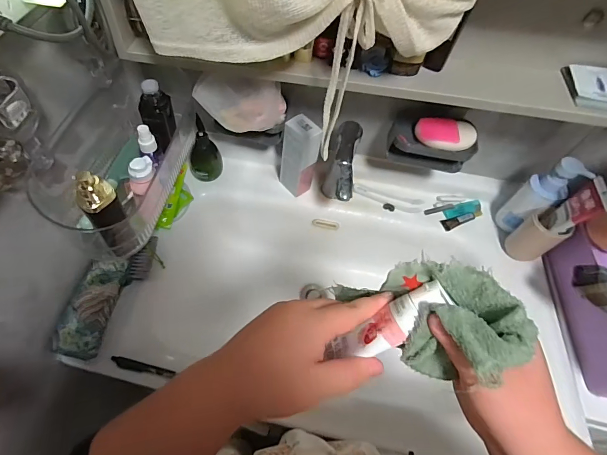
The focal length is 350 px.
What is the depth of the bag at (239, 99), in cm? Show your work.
Edges: (194, 98), (286, 107)
Actual size ≈ 15.4 cm
Apparent size = √((286 - 194)² + (107 - 98)²) = 92 px
Distance from the camera = focal length × actual size / apparent size = 350 × 15.4 / 92 = 58.6 cm
